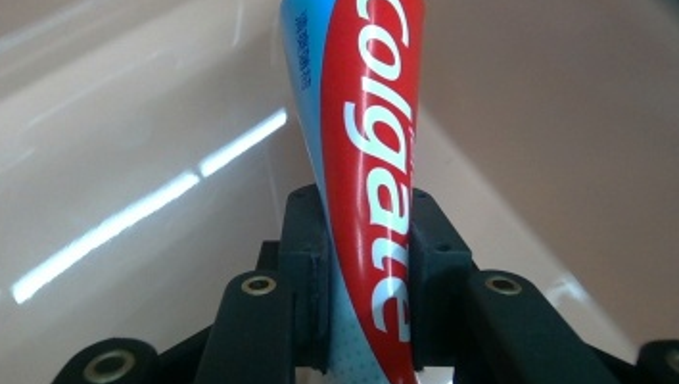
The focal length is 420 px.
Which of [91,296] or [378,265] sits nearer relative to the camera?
[378,265]

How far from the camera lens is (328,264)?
0.270 ft

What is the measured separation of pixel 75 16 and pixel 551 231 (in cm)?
18.1

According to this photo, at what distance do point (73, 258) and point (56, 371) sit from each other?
0.107ft

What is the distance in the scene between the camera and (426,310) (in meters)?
0.079

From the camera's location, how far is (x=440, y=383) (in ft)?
0.385

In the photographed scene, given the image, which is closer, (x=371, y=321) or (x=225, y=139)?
(x=371, y=321)

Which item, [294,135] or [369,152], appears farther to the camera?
[294,135]

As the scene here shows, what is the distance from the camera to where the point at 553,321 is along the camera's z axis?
0.064 metres

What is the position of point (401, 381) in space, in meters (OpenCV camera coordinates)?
(0.012, 0.035, 0.078)

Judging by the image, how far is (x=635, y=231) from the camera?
0.119 metres

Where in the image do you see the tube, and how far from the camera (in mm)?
[363,202], 84 mm

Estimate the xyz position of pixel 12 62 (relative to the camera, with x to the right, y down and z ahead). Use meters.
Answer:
(-0.112, -0.044, 0.136)

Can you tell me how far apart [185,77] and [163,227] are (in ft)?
0.178

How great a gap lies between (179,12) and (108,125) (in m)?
0.050

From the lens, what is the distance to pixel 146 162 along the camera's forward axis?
0.444 feet

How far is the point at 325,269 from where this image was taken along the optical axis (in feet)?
0.263

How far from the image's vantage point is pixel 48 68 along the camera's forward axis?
0.452ft
